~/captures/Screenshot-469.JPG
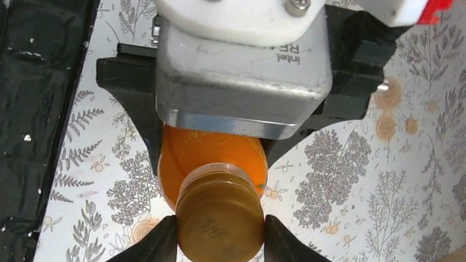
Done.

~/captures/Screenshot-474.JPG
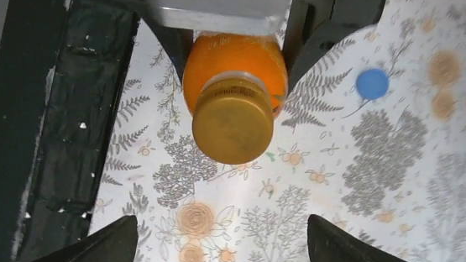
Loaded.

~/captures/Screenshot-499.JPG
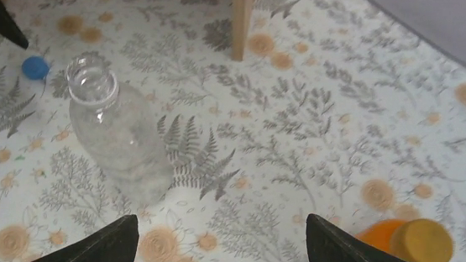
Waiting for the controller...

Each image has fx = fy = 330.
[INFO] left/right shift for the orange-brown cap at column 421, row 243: 6.1 in to the right
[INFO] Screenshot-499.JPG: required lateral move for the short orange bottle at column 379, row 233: Right
